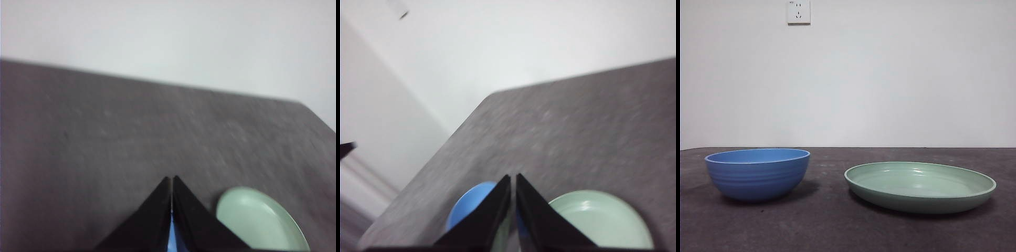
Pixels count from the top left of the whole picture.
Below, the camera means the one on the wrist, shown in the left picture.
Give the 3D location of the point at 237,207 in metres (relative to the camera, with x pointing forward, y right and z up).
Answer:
(0.510, 0.140, -0.174)

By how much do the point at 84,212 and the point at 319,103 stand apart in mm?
1213

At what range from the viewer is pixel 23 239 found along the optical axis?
33.3 centimetres

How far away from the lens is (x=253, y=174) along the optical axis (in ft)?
2.040

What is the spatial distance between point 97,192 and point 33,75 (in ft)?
1.235

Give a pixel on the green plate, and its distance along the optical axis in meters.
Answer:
(257, 223), 0.498 meters

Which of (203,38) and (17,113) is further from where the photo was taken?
(203,38)

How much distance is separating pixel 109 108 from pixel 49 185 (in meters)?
0.261

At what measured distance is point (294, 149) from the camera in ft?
2.604

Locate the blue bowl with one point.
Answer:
(171, 240)

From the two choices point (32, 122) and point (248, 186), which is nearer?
point (32, 122)

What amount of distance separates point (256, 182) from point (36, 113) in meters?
0.538

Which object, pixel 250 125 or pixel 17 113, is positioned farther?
pixel 250 125

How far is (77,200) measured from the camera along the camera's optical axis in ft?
1.325

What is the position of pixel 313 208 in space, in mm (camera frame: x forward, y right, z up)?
(603, 357, -208)

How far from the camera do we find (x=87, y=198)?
41.3cm

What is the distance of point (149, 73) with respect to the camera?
77.8 centimetres

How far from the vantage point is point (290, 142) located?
815 mm

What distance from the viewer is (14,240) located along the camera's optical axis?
12.92 inches
